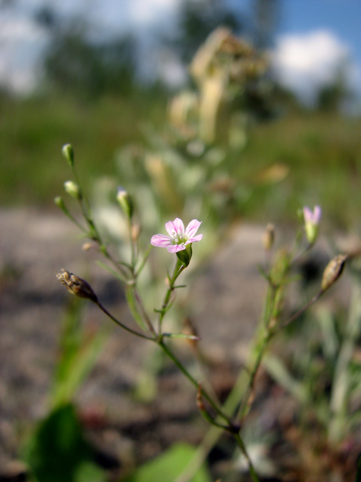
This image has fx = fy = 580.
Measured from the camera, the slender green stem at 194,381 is 8 cm away.
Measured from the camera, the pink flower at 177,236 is 8 cm away.
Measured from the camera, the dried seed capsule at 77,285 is 8 cm away.
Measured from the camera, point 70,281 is 8 cm away.
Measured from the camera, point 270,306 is 9 cm away.
